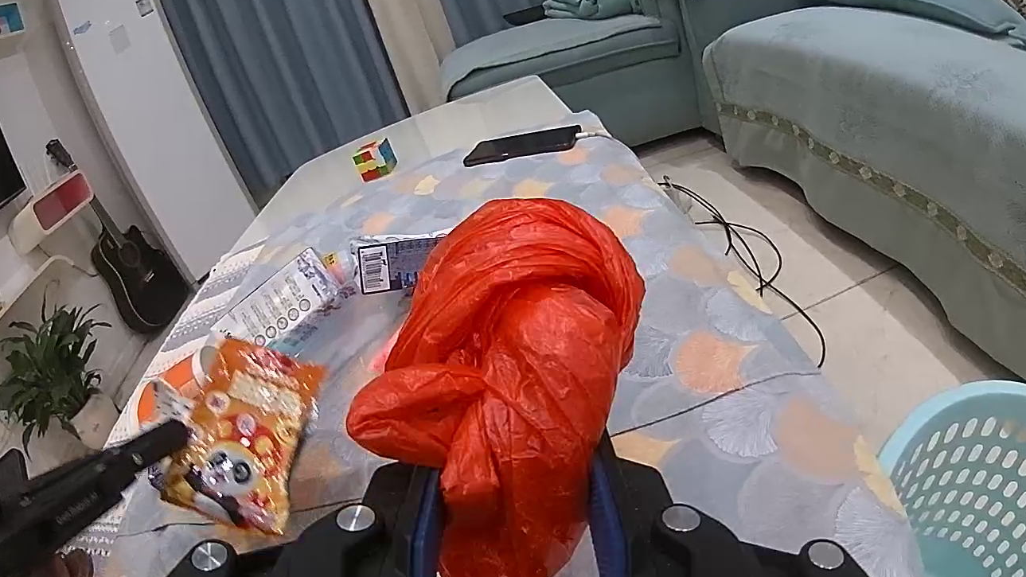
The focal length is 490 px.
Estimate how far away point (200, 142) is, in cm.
175.6
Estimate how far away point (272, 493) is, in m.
0.220
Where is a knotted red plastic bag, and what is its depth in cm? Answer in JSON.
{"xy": [496, 386], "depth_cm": 10.0}
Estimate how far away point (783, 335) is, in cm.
27.6
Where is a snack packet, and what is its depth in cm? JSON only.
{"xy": [252, 411], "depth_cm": 24.2}
